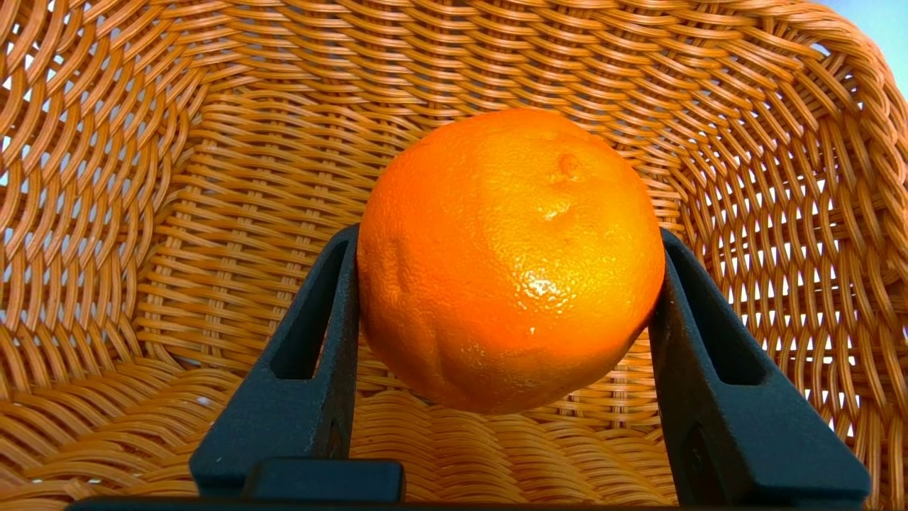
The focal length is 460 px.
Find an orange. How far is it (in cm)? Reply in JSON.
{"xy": [512, 256], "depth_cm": 8.3}
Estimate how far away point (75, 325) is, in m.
0.149
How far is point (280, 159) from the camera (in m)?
0.201
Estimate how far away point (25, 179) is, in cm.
13.6
